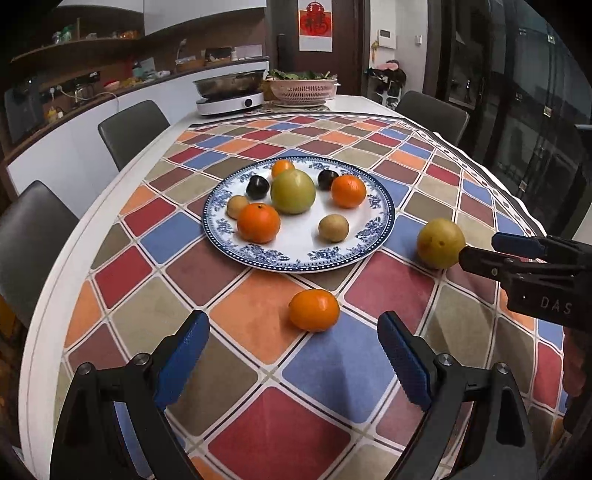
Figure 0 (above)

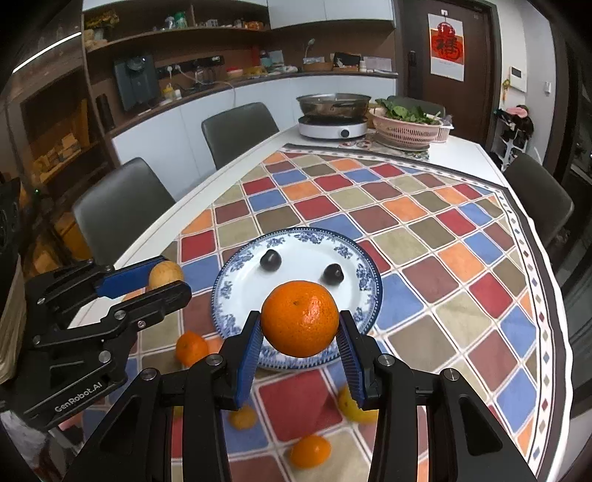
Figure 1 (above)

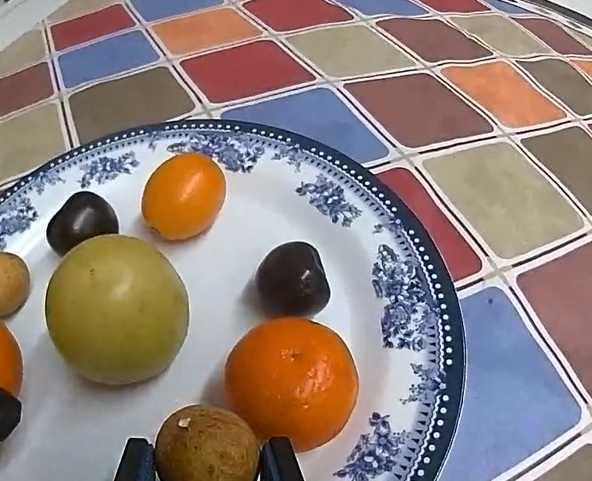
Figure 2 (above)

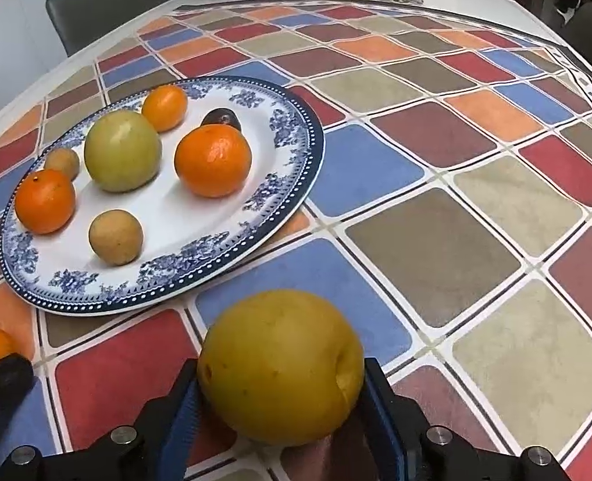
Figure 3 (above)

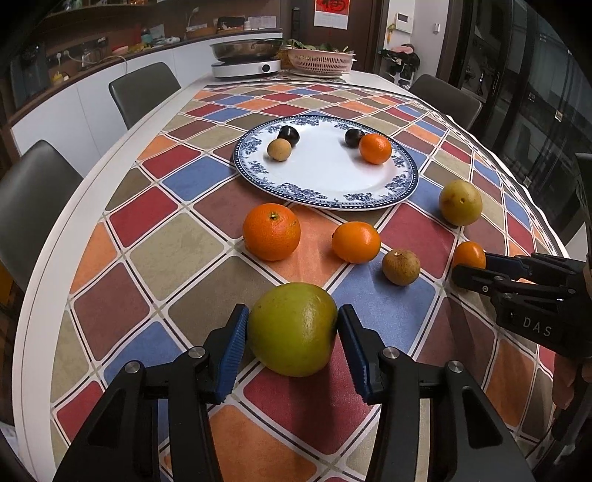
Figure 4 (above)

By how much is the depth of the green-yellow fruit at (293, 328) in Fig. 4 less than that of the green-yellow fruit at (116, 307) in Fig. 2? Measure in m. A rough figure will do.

0.04 meters

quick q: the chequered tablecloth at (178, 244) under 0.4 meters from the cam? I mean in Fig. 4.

yes

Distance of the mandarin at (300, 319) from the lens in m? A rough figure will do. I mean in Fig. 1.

0.10 meters

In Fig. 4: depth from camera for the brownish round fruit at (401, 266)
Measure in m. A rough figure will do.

0.14 meters

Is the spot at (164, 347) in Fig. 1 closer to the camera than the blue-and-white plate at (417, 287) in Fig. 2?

no

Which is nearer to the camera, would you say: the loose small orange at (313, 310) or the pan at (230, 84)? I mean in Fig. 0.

the loose small orange

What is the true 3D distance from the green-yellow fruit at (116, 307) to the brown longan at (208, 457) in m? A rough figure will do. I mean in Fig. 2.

0.05 meters

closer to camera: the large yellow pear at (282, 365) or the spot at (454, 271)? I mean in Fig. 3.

the large yellow pear at (282, 365)

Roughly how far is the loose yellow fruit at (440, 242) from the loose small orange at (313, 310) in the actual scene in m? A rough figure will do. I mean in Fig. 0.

0.12 meters

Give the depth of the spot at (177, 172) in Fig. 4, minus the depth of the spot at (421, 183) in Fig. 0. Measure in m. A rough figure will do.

-0.07 meters

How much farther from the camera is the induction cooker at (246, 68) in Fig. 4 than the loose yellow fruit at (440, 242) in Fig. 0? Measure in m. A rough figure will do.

0.37 meters

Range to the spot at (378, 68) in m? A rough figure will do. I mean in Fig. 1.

1.35 meters

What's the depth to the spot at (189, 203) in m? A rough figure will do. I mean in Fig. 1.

0.49 meters

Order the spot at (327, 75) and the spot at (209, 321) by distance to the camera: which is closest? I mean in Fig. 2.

the spot at (209, 321)

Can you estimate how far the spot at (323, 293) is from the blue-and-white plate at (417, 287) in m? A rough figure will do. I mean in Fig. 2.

0.04 meters

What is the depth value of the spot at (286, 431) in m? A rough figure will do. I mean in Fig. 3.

0.09 meters

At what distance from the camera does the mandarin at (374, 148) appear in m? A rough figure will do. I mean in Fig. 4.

0.23 meters

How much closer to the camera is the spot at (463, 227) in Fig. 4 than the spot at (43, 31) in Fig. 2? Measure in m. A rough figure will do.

0.16 meters

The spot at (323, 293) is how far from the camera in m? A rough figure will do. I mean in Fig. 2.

0.16 meters

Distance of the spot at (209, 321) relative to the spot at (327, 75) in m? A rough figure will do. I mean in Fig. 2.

0.18 meters

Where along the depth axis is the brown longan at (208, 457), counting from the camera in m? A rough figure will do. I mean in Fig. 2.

0.10 meters

